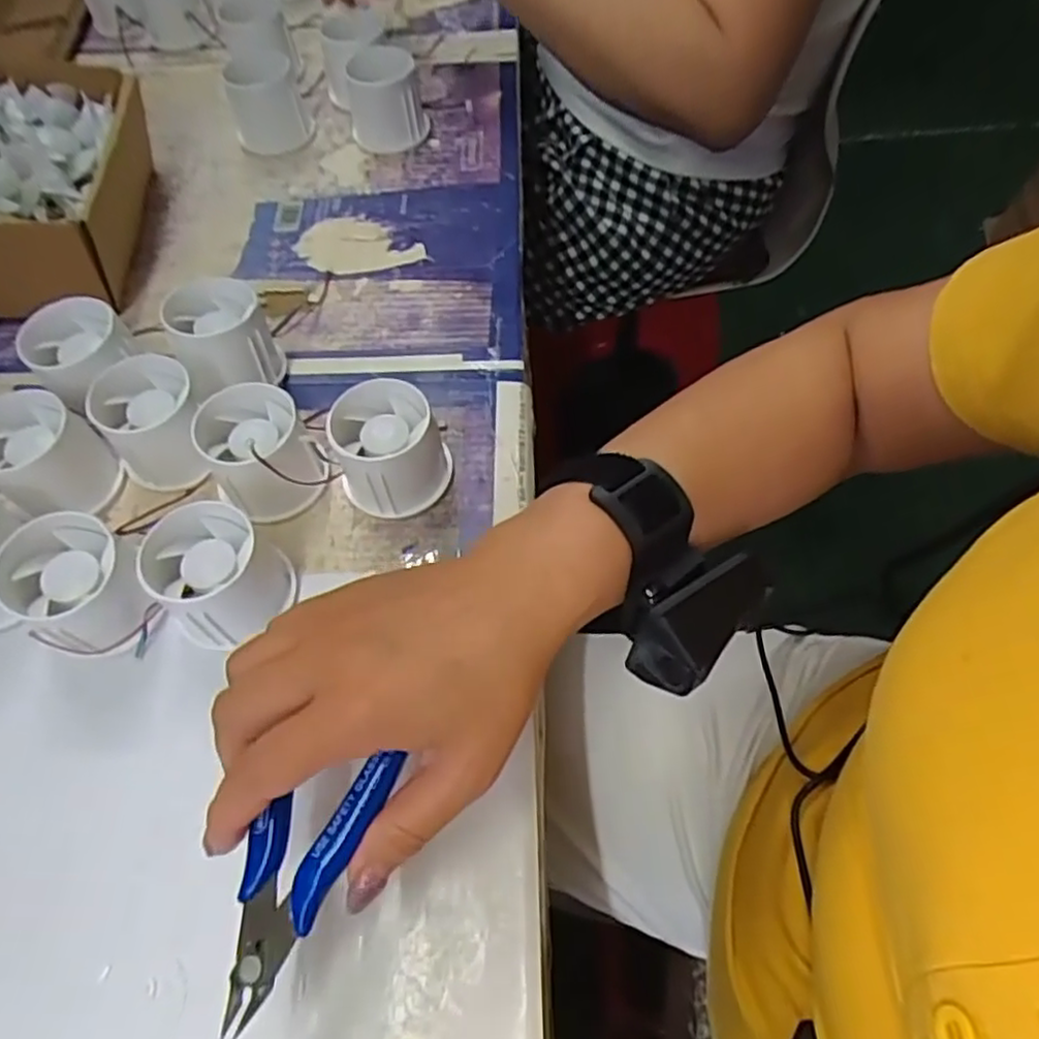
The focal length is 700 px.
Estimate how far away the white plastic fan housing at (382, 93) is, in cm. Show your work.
Edge pixels: (387, 45), (387, 154)
Actual size ≈ 8.1 cm
Size in the image = 154 − 45 = 109 px
Depth = focal length × actual size ÷ size in the image = 700 × 8.1 ÷ 109 = 52.0 cm
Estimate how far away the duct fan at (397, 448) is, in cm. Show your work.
Edge pixels: (363, 381), (413, 516)
Actual size ≈ 7.4 cm
Size in the image = √((413 − 363)² + (516 − 381)²) = 144 px
Depth = focal length × actual size ÷ size in the image = 700 × 7.4 ÷ 144 = 36.0 cm
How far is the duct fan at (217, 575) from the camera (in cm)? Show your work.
Edge pixels: (160, 519), (265, 628)
Actual size ≈ 7.1 cm
Size in the image = √((265 − 160)² + (628 − 519)²) = 151 px
Depth = focal length × actual size ÷ size in the image = 700 × 7.1 ÷ 151 = 32.9 cm
